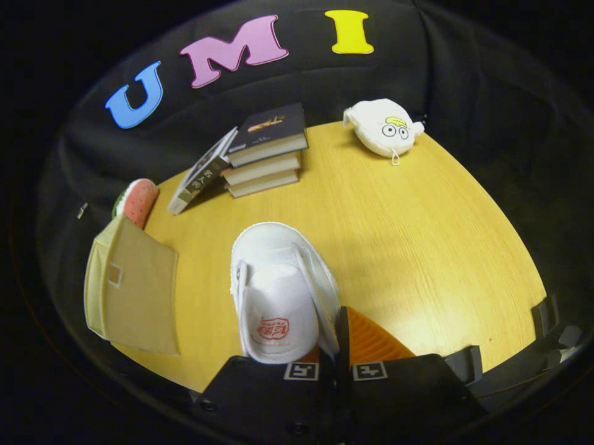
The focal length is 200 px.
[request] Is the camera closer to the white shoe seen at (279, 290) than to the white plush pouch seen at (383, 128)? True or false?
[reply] True
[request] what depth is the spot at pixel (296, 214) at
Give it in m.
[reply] The depth is 0.381 m.
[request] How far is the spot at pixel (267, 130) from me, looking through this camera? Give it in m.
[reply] I'd estimate 0.405 m.
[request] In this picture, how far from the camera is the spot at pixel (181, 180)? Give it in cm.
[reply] Estimated at 65.9 cm.
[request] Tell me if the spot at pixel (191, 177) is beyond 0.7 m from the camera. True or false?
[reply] False
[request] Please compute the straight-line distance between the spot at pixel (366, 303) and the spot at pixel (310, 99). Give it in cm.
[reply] ~75.3 cm
